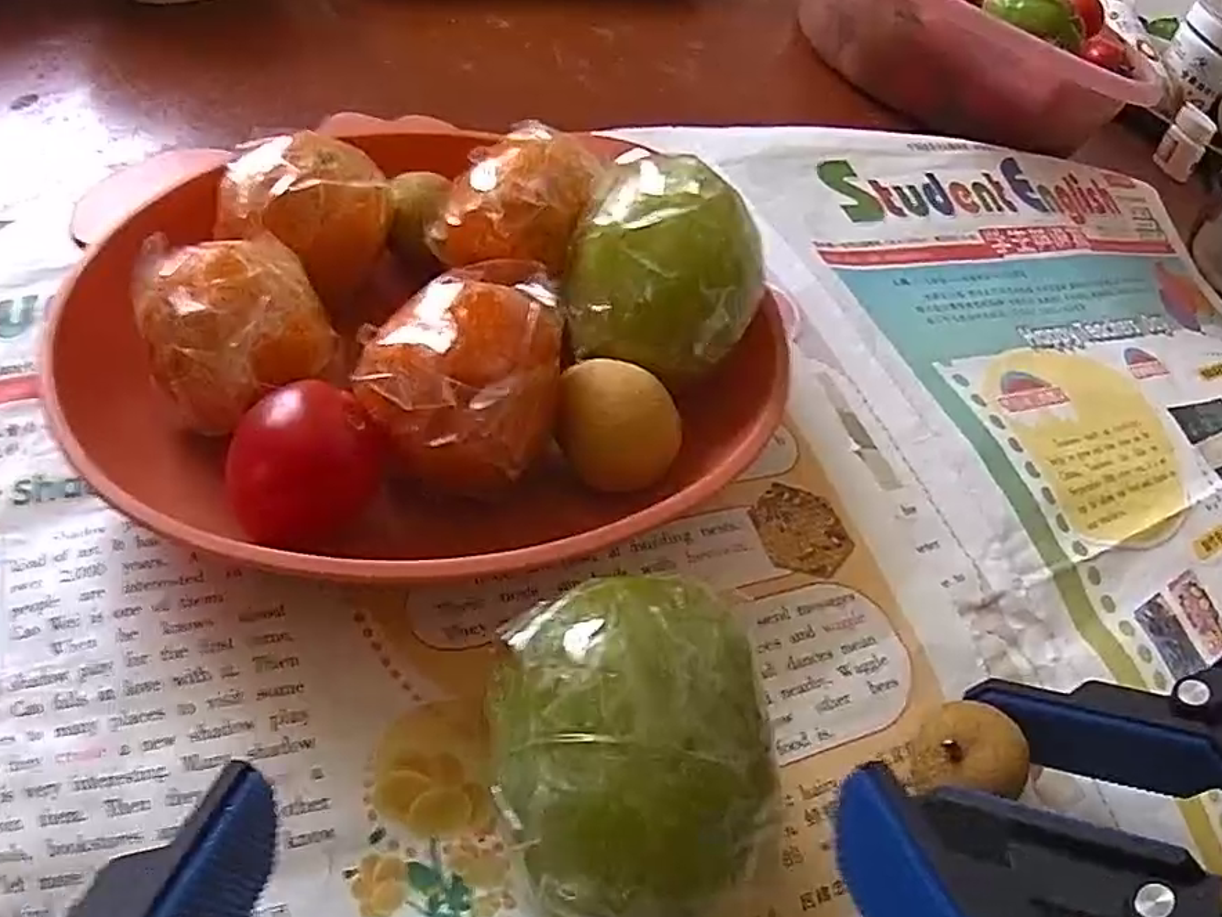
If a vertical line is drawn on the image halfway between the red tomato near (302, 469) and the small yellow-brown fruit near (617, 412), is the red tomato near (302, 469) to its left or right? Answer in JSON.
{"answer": "left"}
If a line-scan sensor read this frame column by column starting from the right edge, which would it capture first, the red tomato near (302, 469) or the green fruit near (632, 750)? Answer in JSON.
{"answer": "the green fruit"}
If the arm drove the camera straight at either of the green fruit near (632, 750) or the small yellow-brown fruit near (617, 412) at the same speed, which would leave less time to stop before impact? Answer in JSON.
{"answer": "the green fruit"}
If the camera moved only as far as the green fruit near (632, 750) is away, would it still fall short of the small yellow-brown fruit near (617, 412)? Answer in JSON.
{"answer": "yes"}
